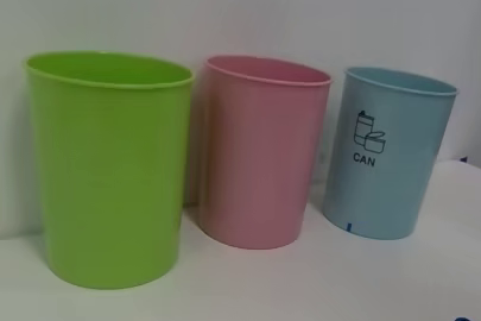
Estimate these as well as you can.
Quick check: the light blue bin at (386,143) wider than 0.1 meters? Reply YES or NO. YES
Tell me the distance between the camera and the light blue bin at (386,143). Reply in plain English. Looking through the camera, the light blue bin at (386,143) is about 0.597 meters away.
